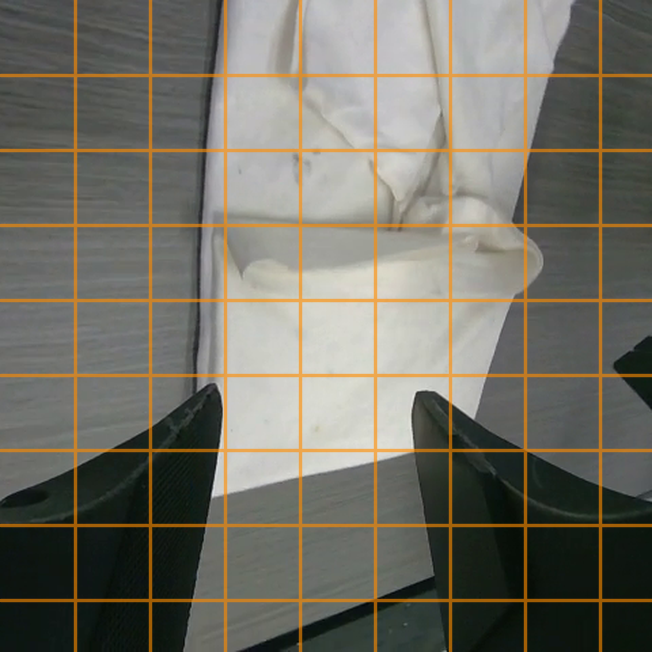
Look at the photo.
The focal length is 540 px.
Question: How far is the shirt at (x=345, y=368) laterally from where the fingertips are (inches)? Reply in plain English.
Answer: The TCP must translate sideways to align with the shirt at (x=345, y=368), by 0.5in right.

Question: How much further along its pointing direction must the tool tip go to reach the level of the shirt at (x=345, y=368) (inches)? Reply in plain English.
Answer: In the pointing direction, the distance still to close between the jaws and the shirt at (x=345, y=368) is 5.1in.

